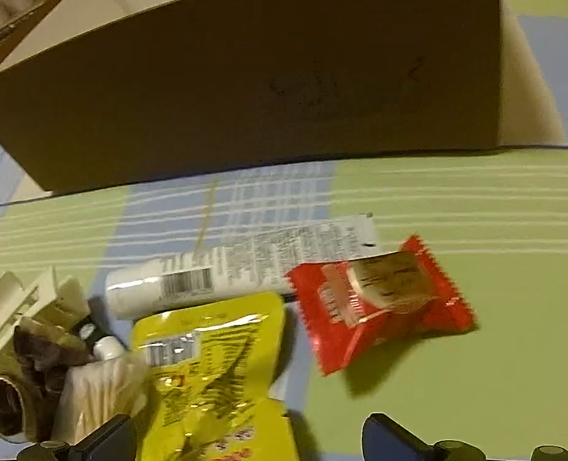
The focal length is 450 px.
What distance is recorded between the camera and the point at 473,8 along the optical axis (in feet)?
0.60

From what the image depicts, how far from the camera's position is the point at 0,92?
10.20 inches

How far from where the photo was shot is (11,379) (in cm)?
17.9

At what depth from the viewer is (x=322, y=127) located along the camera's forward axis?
261 mm

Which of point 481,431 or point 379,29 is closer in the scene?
point 481,431

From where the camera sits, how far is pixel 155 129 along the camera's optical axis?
0.916 feet

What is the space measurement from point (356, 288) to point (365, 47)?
121 millimetres

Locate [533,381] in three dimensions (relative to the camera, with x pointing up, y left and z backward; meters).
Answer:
(-0.058, -0.106, -0.164)

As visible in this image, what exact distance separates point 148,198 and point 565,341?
262 mm

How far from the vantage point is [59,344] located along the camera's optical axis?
19.6 cm

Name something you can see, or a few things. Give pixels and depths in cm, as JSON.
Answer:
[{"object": "red snack packet", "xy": [374, 304], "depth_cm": 17.3}, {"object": "white tube", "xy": [233, 269], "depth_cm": 22.2}, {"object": "yellow pouch", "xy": [220, 408], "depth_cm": 17.4}]

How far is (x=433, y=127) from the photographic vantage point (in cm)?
24.5

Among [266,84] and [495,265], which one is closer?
[495,265]

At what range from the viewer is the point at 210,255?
22.5cm

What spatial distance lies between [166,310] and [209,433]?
0.08m

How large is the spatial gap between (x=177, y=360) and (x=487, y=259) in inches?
6.06

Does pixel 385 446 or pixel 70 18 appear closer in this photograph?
pixel 385 446

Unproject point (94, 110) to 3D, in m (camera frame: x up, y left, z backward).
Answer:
(0.081, 0.118, -0.269)
